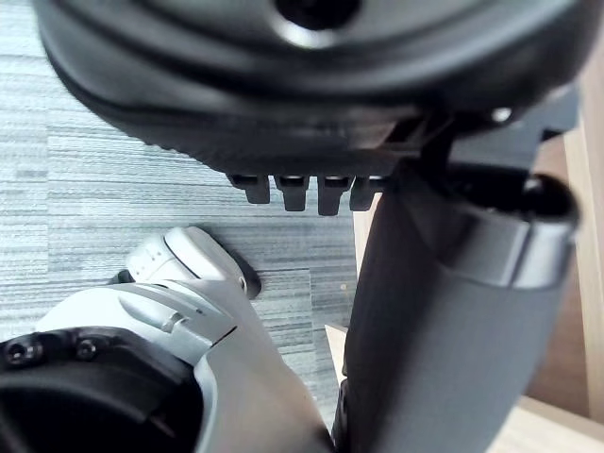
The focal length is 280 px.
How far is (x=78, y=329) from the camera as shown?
12.3cm

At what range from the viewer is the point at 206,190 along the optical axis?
0.573m

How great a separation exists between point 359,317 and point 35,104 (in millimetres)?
709

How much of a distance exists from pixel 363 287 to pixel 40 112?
2.288 ft

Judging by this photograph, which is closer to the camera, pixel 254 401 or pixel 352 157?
pixel 352 157

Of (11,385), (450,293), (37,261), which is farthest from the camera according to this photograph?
(37,261)

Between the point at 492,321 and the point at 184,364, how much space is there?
12.8cm

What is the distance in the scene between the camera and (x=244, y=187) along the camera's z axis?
0.116 m

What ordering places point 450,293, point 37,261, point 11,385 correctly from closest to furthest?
point 450,293
point 11,385
point 37,261

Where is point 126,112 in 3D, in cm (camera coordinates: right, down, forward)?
(-3.2, -2.2, 4.8)

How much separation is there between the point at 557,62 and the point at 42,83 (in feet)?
2.431

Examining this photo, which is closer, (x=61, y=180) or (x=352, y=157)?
(x=352, y=157)

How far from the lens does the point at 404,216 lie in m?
0.054

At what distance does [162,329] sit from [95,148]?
0.535m

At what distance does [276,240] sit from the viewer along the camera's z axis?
61.2 cm

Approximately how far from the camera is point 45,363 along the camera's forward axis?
10.1 centimetres

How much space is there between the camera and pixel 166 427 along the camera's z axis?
93mm

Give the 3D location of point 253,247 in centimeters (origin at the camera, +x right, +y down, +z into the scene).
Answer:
(-12.9, 1.5, 59.6)

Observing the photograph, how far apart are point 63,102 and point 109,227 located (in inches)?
9.47

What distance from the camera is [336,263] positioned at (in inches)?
25.66

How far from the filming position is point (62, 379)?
0.305ft

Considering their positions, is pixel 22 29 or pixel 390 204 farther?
pixel 22 29

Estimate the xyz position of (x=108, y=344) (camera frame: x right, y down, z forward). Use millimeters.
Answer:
(-88, 45, 120)
